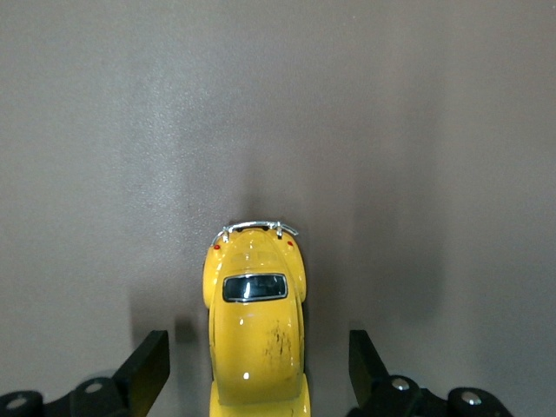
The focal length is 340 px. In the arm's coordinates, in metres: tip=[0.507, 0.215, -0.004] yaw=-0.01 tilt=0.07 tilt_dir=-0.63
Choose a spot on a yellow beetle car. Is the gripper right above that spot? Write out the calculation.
Yellow beetle car: at (254, 274)
Spot straight below the gripper: (259, 339)
Error right in the picture ≈ 0.000 m
Error up in the picture ≈ 0.042 m
Picture right, in the arm's axes = (cos(yaw), sin(yaw)) = (cos(-0.01), sin(-0.01)) = (1.000, -0.010)
Picture up, in the arm's axes = (-sin(yaw), cos(yaw)) = (0.010, 1.000)
Move = error right × picture right + error up × picture up = 0.000 × (1.000, -0.010) + 0.042 × (0.010, 1.000) = (0.000, 0.042) m
Target = tip + move = (0.507, 0.215) + (0.000, 0.042) = (0.507, 0.257) m
Length of the move = √(0.000² + 0.042²) = 0.042 m
Lined up (within 0.02 m)? 0.042 ≥ 0.02, so no
